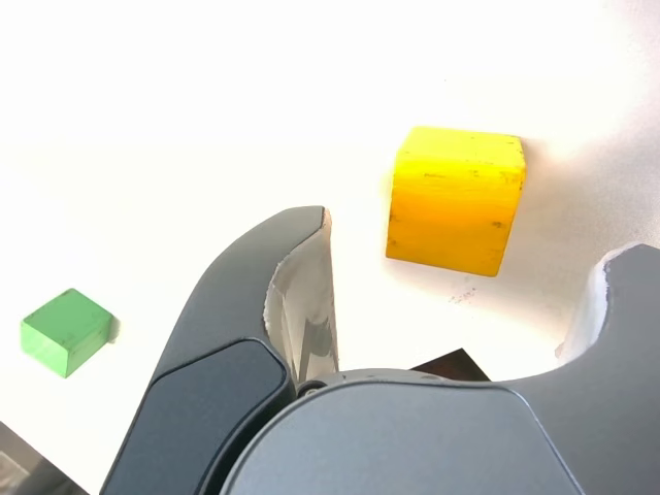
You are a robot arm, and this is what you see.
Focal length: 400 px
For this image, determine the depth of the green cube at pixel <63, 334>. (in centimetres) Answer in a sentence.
The distance between the lens and the green cube at pixel <63, 334> is 27.9 cm.
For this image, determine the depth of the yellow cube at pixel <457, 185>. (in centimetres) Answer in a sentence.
The distance between the lens and the yellow cube at pixel <457, 185> is 12.9 cm.
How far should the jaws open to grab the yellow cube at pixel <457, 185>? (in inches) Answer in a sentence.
The width across the yellow cube at pixel <457, 185> works out to 1.6 in.
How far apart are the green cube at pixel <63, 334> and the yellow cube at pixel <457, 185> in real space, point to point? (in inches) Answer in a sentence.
The distance of the green cube at pixel <63, 334> from the yellow cube at pixel <457, 185> is about 11.1 in.
